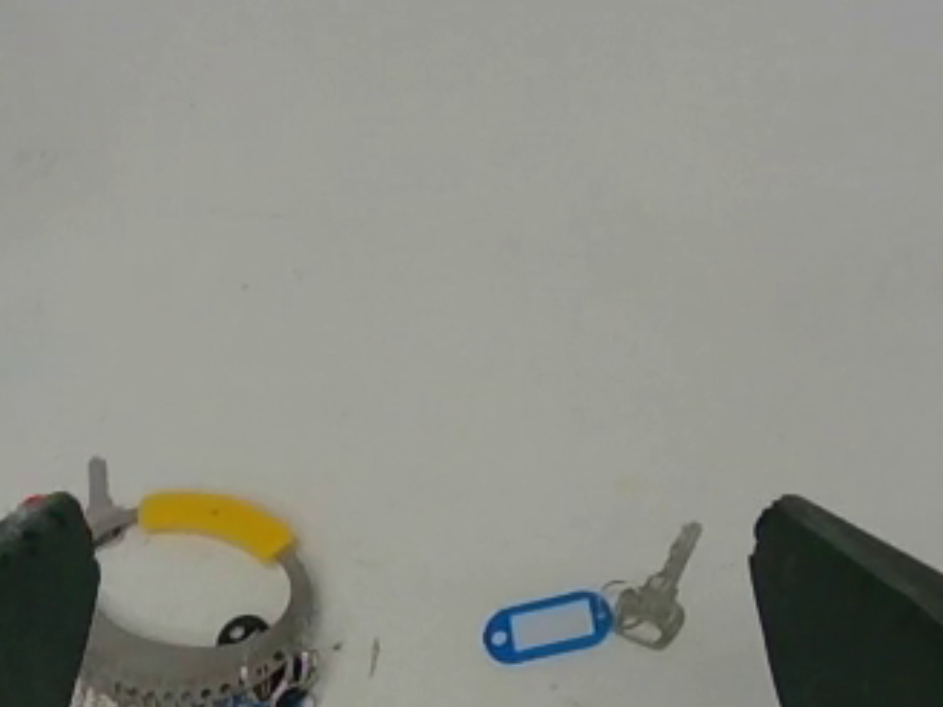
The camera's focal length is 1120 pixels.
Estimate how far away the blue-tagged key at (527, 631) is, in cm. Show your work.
Actual span ≈ 4.8 cm
Endpoints: (483, 641), (609, 613)
Span in pixels = sqrt((609 - 483)^2 + (641 - 613)^2) = 129 px
Depth = focal length * actual span / span in pixels = 1120 * 4.8 / 129 = 41.7 cm
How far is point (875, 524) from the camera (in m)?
0.40
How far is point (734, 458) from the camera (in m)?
0.43
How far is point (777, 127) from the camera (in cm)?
52.8
